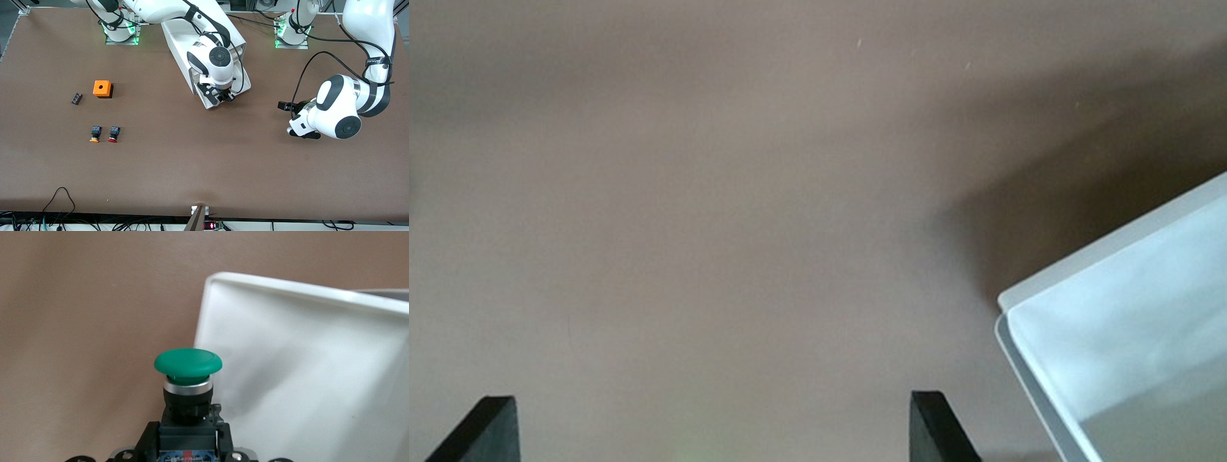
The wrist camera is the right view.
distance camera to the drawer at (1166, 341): 0.428m.
